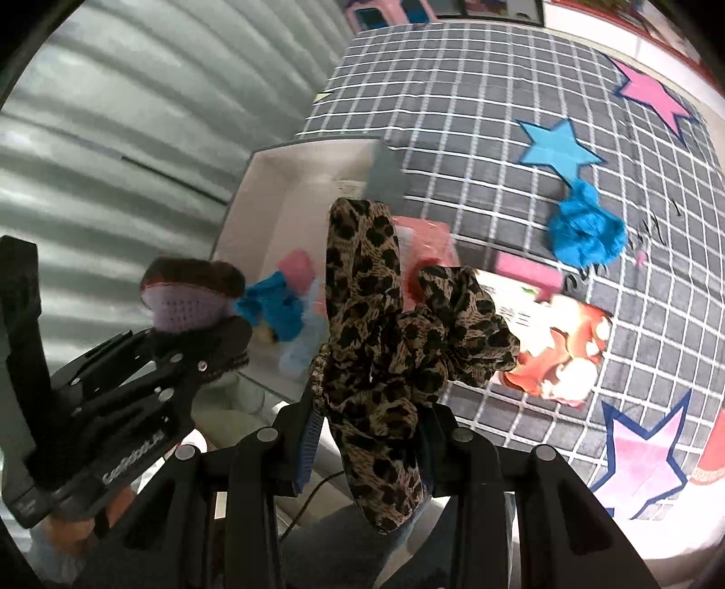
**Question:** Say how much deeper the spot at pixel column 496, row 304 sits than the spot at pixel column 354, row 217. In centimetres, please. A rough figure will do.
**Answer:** 14 cm

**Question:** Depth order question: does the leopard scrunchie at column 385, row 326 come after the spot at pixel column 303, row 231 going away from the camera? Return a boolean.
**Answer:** False

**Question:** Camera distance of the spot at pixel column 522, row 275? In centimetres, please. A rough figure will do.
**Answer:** 23 cm

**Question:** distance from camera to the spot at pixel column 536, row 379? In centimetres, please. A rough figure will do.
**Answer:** 20 cm

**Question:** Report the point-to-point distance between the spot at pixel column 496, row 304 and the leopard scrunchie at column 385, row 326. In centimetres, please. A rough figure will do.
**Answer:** 16 cm

